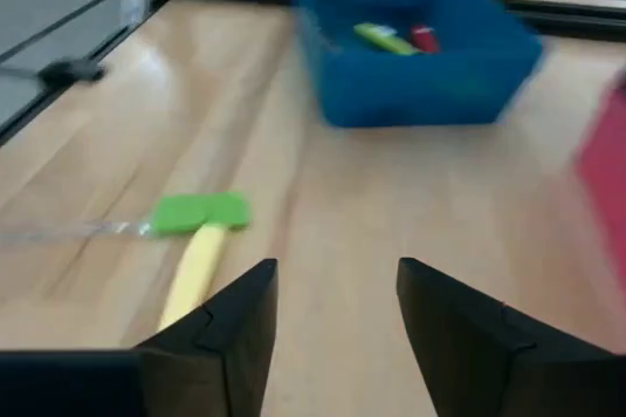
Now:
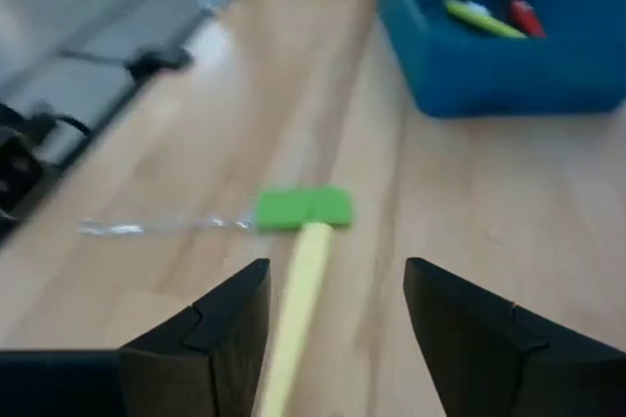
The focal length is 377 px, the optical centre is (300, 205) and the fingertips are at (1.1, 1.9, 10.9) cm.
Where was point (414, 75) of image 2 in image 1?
[320, 90]
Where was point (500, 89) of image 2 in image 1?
[393, 101]
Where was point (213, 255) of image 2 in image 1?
[106, 260]
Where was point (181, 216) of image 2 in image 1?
[77, 222]
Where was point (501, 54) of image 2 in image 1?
[394, 70]
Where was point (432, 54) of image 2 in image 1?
[328, 68]
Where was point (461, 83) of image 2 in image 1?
[358, 95]
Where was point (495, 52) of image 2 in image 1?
[389, 68]
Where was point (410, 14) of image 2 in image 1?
[315, 34]
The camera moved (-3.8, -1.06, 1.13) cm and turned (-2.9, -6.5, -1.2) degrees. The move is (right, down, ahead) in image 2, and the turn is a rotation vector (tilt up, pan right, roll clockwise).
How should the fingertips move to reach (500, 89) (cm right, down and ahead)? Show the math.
Match in image 1: (393, 101)
Lens distortion: small
Without the rotation = (393, 101) rotated by (2.9, 6.5, 1.2) degrees = (444, 78)
Shift in x = 444 − 500 = -56 px
Pixels from centre = 444 − 300 = 144 px
Depth = (focal length × move right − pixels from centre × move ahead) ÷ shift = (377 × (-3.8) − 144 × 1.13) ÷ (-56) = (-1432.6 − 162.72) ÷ (-56) = -1595.32 ÷ (-56) = 28.5 cm
Right of the camera ≈ 15.4 cm
Down from the camera ≈ -8.9 cm
From the fingertips = (right, down, depth) − fingertips = (15.4, -8.9, 28.5) − (1.1, 1.9, 10.9) = (14.3, -10.8, 17.6) cm
If I closed now, would that point be between the fingertips? no
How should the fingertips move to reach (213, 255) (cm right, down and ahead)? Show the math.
Match in image 1: (106, 260)
Lens distortion: small
Without the rotation = (106, 260) rotated by (2.9, 6.5, 1.2) degrees = (157, 235)
Shift in x = 157 − 213 = -56 px
Pixels from centre = 157 − 300 = -143 px
Depth = (focal length × move right − pixels from centre × move ahead) ÷ shift = (377 × (-3.8) − (-143) × 1.13) ÷ (-56) = (-1432.6 − (-161.59)) ÷ (-56) = -1271.01 ÷ (-56) = 22.7 cm
Right of the camera = (x − centre x) × depth ÷ focal length = (213 − 300) × 22.7 ÷ 377 = -5.2 cm
Down from the camera = (y − centre y) × depth ÷ focal length = (255 − 205) × 22.7 ÷ 377 = 3.0 cm
From the fingertips = (right, down, depth) − fingertips = (-5.2, 3.0, 22.7) − (1.1, 1.9, 10.9) = (-6.3, 1.1, 11.8) cm
If I closed now, would that point be between the fingertips? no
